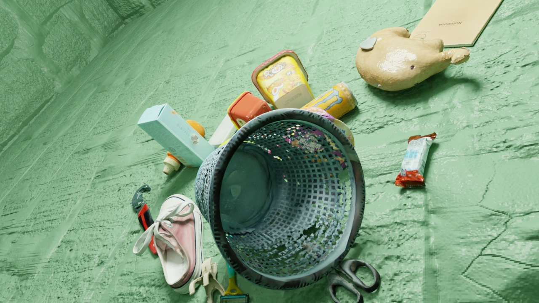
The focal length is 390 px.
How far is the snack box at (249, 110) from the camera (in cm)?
85.4
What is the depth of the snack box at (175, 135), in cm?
87.9
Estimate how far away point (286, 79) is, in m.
0.793
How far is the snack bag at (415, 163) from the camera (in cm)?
57.1
